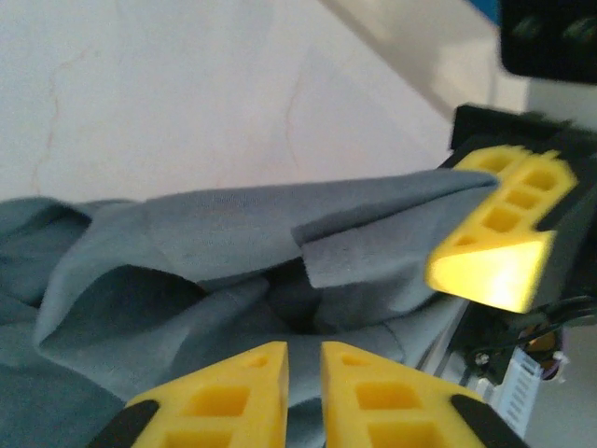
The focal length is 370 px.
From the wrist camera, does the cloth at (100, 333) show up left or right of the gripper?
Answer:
left
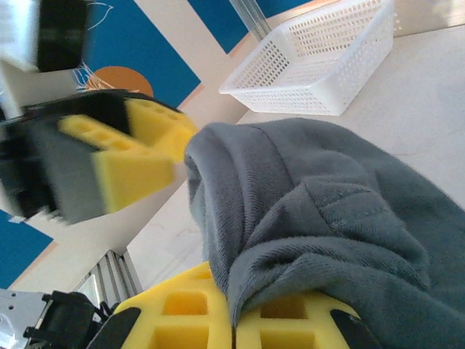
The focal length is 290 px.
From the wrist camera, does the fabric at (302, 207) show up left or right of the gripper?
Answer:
right
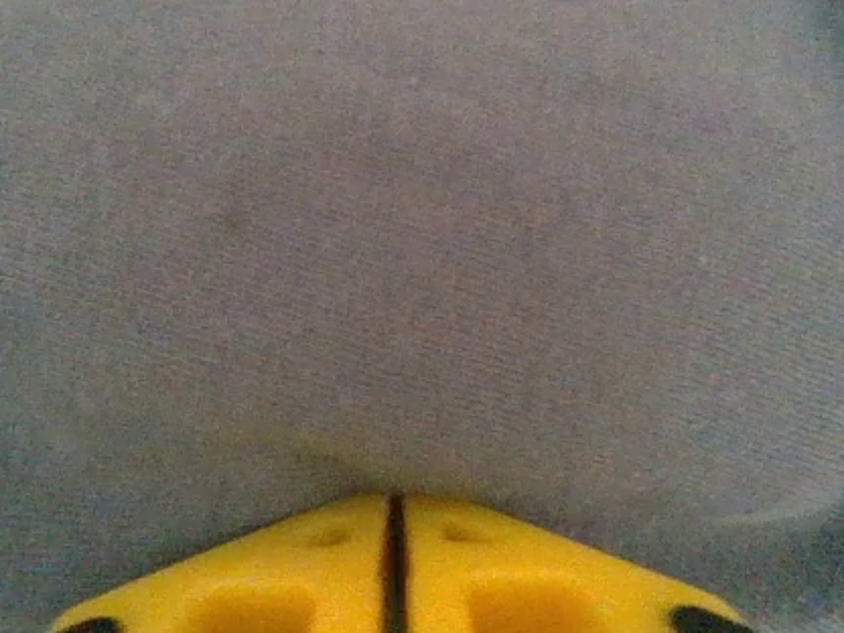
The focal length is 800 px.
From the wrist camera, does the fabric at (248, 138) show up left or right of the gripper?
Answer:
left
